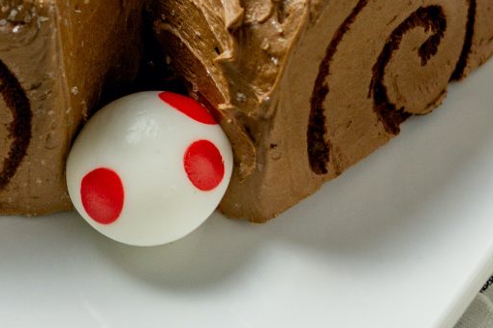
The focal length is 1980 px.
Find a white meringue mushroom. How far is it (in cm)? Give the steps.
Position in the image: (149, 167)
Edges: (72, 201), (223, 134)
Apparent size = sqrt((223 - 72)^2 + (201 - 134)^2) = 165 px
Physical size: about 4.1 cm
Distance = focal length * physical size / apparent size = 1980 * 4.1 / 165 = 49.2 cm
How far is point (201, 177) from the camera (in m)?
0.49
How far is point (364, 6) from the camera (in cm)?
48.8
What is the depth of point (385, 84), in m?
0.51
